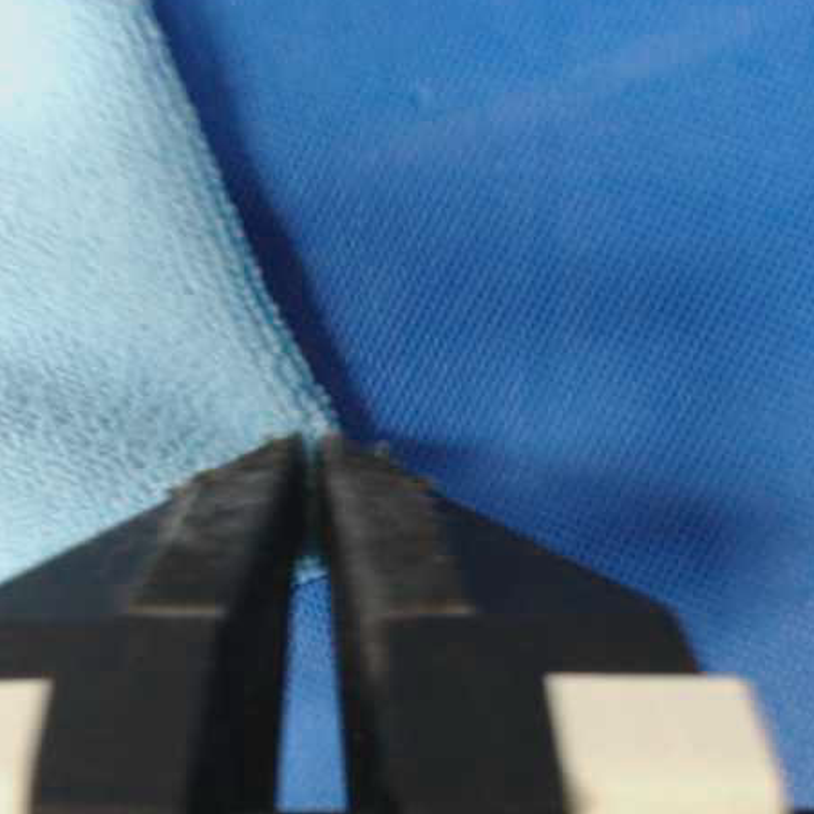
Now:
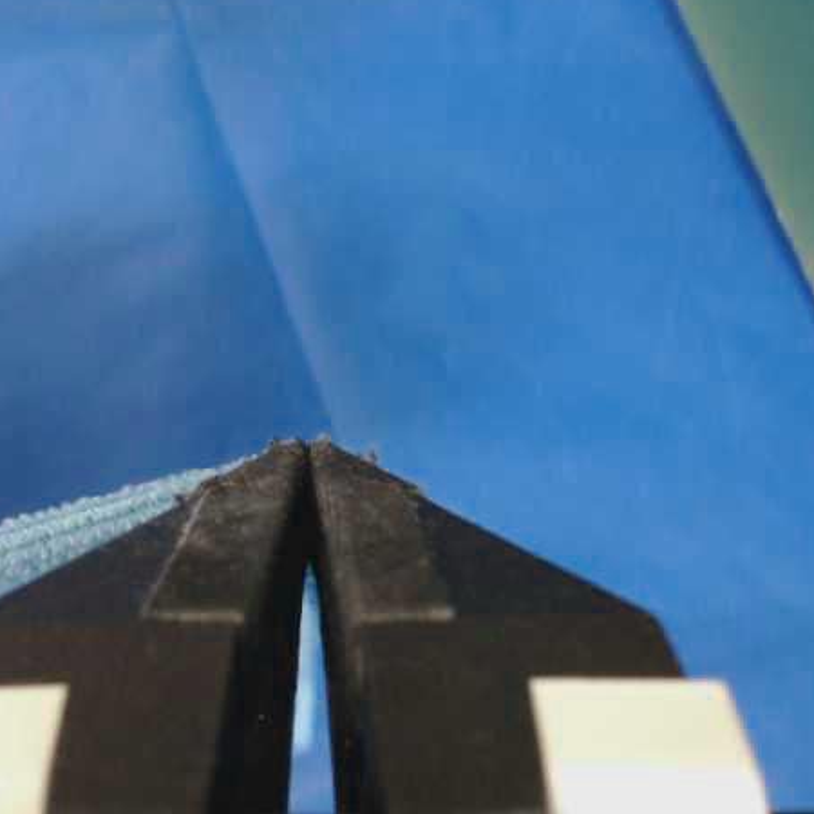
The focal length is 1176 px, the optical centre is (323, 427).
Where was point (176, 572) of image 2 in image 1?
on the gripper
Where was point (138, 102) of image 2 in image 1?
out of view
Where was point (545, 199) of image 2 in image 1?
out of view
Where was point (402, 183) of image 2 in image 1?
out of view
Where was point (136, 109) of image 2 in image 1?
out of view
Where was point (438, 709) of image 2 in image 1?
on the gripper
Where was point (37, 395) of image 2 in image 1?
out of view
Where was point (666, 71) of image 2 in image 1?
out of view
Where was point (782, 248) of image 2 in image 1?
out of view
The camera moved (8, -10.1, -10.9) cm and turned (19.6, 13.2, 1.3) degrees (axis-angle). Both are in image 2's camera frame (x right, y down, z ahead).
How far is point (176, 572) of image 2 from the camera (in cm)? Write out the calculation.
Same point in image 1: it moves with the camera, so can't triangulate
Depth by eye ≈ 9.8 cm
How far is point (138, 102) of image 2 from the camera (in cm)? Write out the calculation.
Same point in image 1: out of view, so can't triangulate
Depth by eye ≈ 36.6 cm
